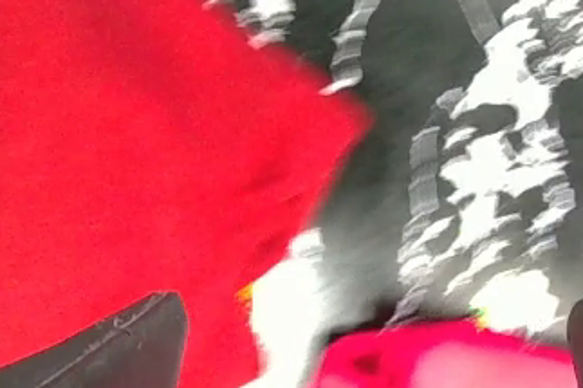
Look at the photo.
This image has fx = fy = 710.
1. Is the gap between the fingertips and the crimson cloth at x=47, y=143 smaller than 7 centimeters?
No.
